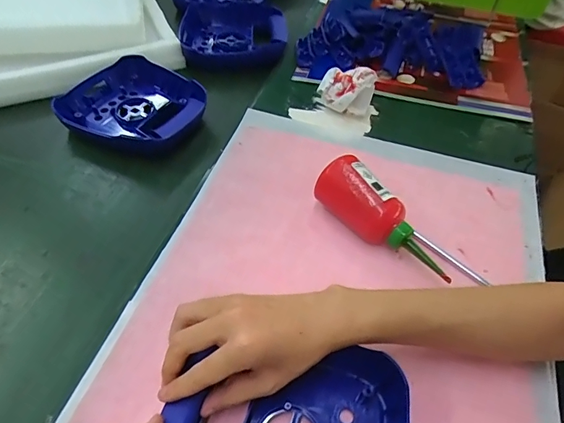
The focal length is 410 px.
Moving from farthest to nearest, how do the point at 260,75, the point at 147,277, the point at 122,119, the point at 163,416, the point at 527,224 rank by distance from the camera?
the point at 260,75 → the point at 122,119 → the point at 527,224 → the point at 147,277 → the point at 163,416

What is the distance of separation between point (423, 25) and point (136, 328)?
25.36 inches

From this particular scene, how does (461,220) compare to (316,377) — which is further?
(461,220)

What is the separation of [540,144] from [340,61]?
0.779 meters

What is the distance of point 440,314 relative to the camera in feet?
1.132

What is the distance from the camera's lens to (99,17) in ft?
2.235

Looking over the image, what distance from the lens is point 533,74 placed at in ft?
3.655

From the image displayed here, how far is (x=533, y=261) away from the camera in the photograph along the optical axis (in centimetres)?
45.5

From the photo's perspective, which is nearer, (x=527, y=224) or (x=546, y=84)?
(x=527, y=224)

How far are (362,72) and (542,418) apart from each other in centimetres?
44.9

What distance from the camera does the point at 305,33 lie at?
713 millimetres

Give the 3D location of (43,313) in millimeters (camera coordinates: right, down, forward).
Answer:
(-234, 100, 406)

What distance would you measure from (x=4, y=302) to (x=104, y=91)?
33.7 centimetres

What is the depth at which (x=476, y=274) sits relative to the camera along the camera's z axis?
44.7 centimetres

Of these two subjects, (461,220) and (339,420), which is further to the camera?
(461,220)

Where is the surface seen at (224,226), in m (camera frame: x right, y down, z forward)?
(-0.066, 0.017, 0.474)

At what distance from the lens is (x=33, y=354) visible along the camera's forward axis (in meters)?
0.381

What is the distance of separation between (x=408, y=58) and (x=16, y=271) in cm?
62.9

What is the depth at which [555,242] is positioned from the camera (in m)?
1.092

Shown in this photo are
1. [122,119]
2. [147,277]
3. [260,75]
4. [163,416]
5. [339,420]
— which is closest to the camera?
[163,416]

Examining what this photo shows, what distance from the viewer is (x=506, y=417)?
361mm

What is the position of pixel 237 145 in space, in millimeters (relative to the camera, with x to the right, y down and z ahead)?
(-60, -88, 551)

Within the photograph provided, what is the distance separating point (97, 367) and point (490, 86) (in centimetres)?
66.4
